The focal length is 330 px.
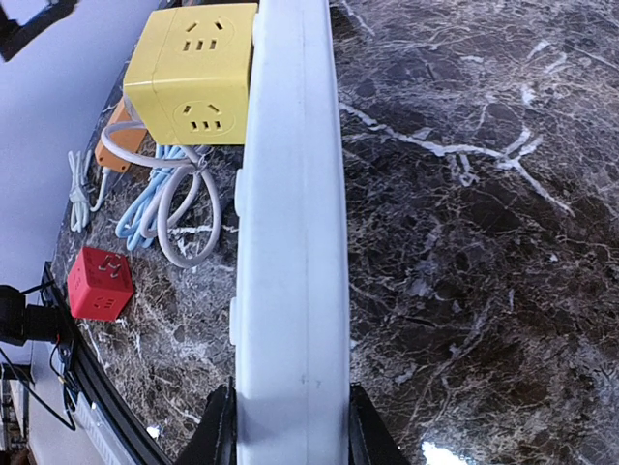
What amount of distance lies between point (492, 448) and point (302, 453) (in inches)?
5.17

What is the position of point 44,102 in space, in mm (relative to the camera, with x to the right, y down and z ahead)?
(-522, -267, 500)

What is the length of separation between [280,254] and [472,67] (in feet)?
0.629

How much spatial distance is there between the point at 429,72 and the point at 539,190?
4.31 inches

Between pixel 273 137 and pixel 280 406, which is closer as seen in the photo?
pixel 280 406

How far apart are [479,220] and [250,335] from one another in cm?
14.4

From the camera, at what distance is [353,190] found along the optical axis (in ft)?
0.702

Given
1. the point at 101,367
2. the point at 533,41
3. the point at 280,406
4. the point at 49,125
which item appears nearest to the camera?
the point at 280,406

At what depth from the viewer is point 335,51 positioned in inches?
10.00

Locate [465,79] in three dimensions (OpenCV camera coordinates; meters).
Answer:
(0.108, -0.100, 0.184)

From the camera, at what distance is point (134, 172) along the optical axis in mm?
397

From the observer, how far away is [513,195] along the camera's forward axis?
15.7cm

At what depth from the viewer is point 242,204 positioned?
94 mm

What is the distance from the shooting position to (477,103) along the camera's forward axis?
0.580ft

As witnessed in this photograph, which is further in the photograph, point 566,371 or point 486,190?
point 486,190

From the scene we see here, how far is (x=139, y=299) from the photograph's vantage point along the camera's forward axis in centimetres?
32.7

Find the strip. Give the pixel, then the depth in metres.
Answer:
(290,242), 0.088 metres

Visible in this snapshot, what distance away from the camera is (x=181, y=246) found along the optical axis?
30.2 cm
